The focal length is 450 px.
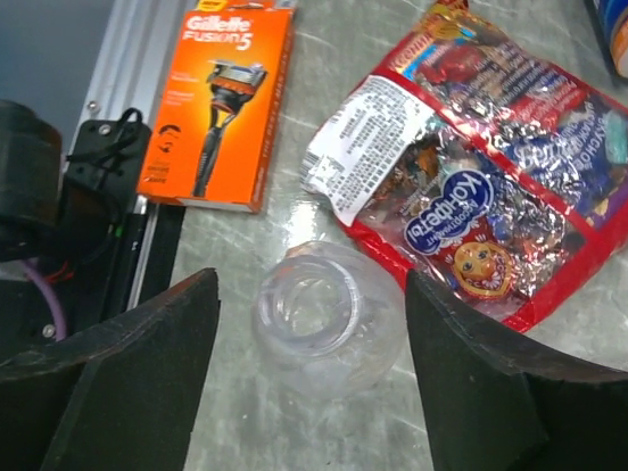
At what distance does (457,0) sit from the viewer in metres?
0.337

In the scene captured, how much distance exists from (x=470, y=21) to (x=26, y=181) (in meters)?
0.318

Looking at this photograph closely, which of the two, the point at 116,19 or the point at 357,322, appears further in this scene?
the point at 116,19

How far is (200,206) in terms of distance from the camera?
0.373 meters

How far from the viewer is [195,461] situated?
0.327 meters

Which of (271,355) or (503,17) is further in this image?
(503,17)

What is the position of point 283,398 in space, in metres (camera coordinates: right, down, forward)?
(-0.022, 0.118, 0.326)

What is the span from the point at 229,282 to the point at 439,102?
0.206 meters

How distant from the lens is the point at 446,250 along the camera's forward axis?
0.288 m

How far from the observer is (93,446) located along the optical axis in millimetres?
73

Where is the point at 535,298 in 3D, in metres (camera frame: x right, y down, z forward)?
(0.133, 0.038, 0.265)

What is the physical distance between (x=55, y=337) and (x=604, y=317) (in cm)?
40.9

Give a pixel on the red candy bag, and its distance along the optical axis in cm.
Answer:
[500,205], 28.1 cm

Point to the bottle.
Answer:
[323,319]

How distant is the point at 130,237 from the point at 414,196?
0.238m

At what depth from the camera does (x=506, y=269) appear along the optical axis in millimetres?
274

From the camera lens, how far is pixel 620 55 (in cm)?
29.7

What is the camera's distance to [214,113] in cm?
37.2

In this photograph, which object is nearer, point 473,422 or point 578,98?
point 473,422
